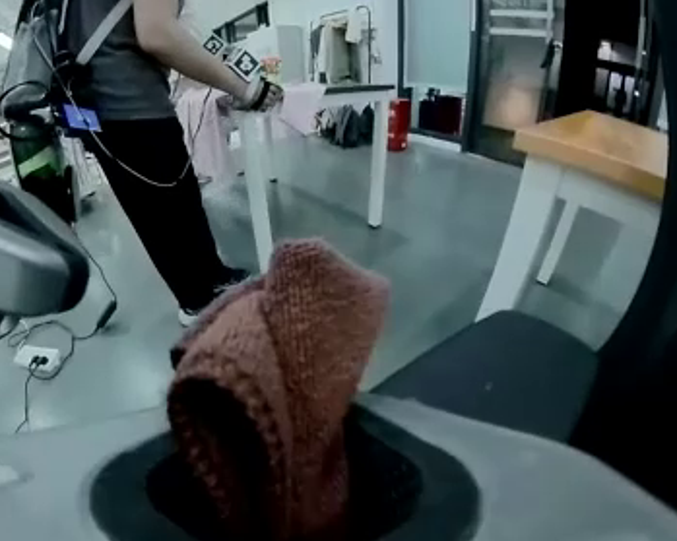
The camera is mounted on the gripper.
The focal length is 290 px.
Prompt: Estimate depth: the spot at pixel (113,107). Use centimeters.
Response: 52 cm

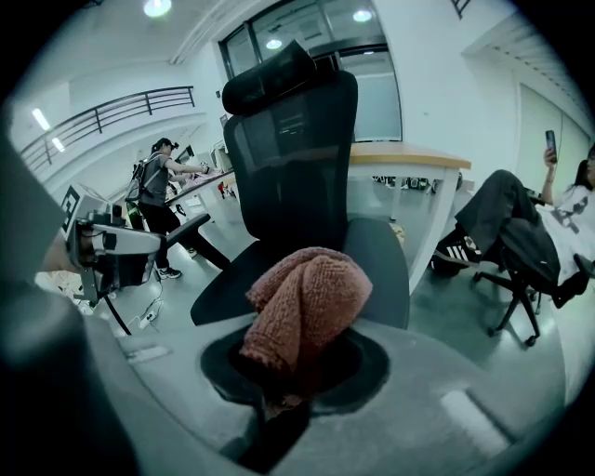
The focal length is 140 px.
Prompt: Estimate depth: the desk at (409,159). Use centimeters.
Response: 30 cm

